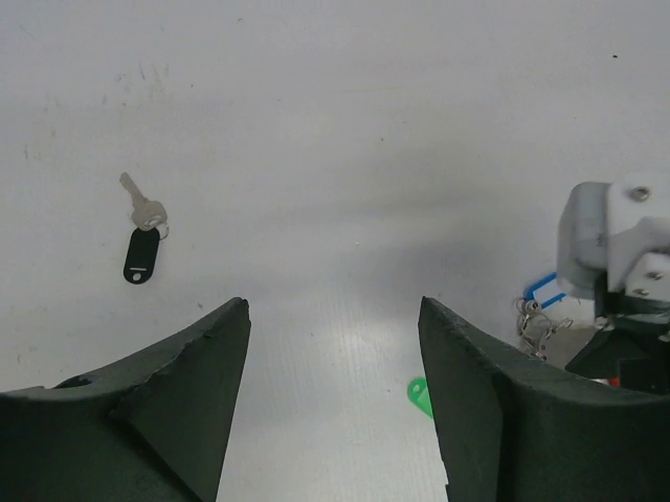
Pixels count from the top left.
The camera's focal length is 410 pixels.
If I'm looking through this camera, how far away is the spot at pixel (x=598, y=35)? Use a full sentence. The camera is separated from the spot at pixel (x=598, y=35) by 41.5 centimeters.
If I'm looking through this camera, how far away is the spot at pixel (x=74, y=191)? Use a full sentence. The camera is separated from the spot at pixel (x=74, y=191) by 32.0 centimeters.
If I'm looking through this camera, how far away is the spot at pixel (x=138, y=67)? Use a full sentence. The camera is separated from the spot at pixel (x=138, y=67) by 34.5 centimeters.
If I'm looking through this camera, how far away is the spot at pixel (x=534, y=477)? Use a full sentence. The camera is separated from the spot at pixel (x=534, y=477) by 6.5 centimeters.
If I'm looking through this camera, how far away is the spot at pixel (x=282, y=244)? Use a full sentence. The camera is separated from the spot at pixel (x=282, y=244) by 33.4 centimeters.
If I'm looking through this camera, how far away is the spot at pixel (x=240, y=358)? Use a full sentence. The camera is separated from the spot at pixel (x=240, y=358) by 13.5 centimeters.
